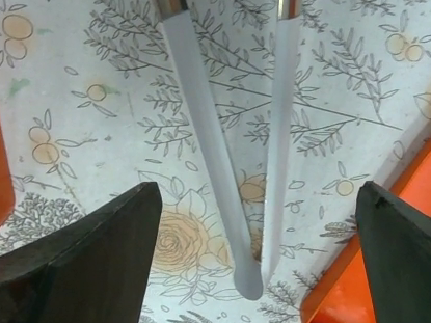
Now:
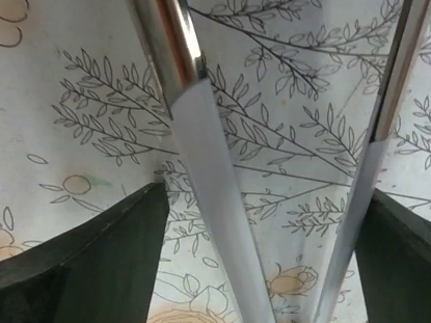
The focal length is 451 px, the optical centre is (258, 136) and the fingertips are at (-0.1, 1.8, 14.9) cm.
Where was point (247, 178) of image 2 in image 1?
[216, 92]
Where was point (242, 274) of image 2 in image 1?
[221, 183]
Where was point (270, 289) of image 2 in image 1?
[241, 196]
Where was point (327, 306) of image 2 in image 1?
[280, 213]
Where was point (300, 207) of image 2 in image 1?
[256, 118]
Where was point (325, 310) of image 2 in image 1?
[279, 216]
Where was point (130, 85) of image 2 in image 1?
[135, 16]
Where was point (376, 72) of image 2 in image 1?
[301, 9]
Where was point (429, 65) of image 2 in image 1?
[338, 5]
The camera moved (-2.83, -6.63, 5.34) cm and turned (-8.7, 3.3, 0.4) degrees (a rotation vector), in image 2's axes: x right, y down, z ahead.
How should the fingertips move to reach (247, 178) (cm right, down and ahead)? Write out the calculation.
Match in image 1: (216, 92)
Lens distortion: small
Without the rotation = (216, 92) rotated by (8.7, -3.3, -0.4) degrees = (188, 21)
Shift in y = 21 - 178 = -157 px
Pixels from centre = 21 - 136 = -115 px
Depth = (focal length * move down - pixels from centre * move ahead) / shift = (451 * (-6.63) - (-115) * 5.34) / (-157) = (-2990.13 - (-614.1)) / (-157) = -2376.03 / (-157) = 15.1 cm
Right of the camera = (x - centre x) * depth / focal length = (247 - 258) * 15.1 / 451 = -0.4 cm
Down from the camera = (y - centre y) * depth / focal length = (178 - 136) * 15.1 / 451 = 1.4 cm
From the fingertips = (right, down, depth) - fingertips = (-0.4, 1.4, 15.1) - (-0.1, 1.8, 14.9) = (-0.3, -0.4, 0.2) cm
Between the fingers? yes
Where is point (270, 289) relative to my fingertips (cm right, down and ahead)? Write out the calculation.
Match in image 1: (241, 196)
Lens distortion: small
Without the rotation = (241, 196) rotated by (8.7, -3.3, -0.4) degrees = (215, 127)
Shift in y = 127 - 289 = -162 px
Pixels from centre = 127 - 136 = -9 px
Depth = (focal length * move down - pixels from centre * move ahead) / shift = (451 * (-6.63) - (-9) * 5.34) / (-162) = (-2990.13 - (-48.06)) / (-162) = -2942.07 / (-162) = 18.2 cm
Right of the camera = (x - centre x) * depth / focal length = (270 - 258) * 18.2 / 451 = 0.5 cm
Down from the camera = (y - centre y) * depth / focal length = (289 - 136) * 18.2 / 451 = 6.2 cm
From the fingertips = (right, down, depth) - fingertips = (0.5, 6.2, 18.2) - (-0.1, 1.8, 14.9) = (0.6, 4.4, 3.3) cm
Between the fingers? no
